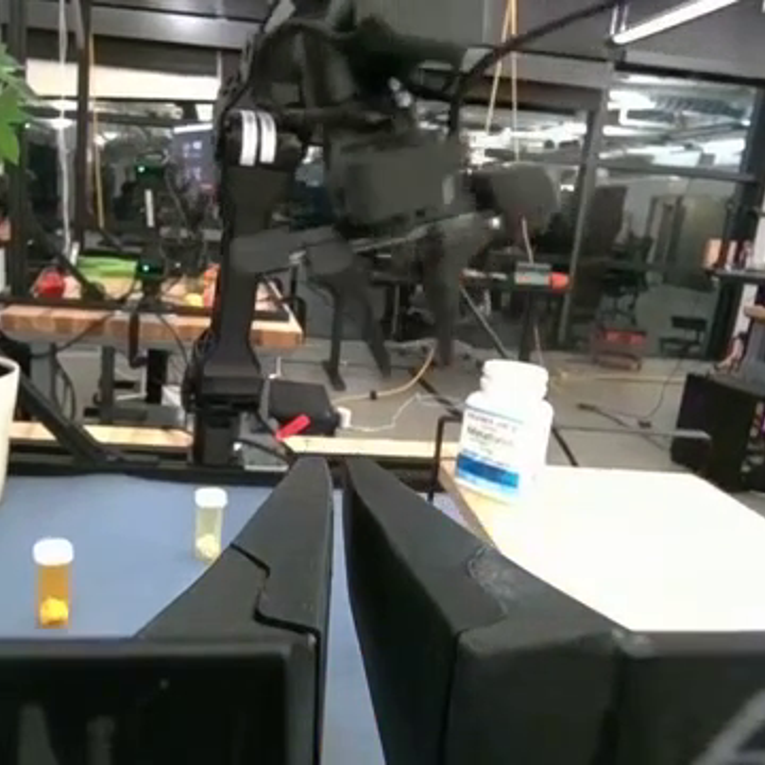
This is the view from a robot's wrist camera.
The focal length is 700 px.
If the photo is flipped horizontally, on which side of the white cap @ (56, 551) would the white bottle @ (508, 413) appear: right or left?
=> left
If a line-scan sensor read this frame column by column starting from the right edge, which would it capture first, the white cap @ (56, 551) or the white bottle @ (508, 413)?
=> the white bottle
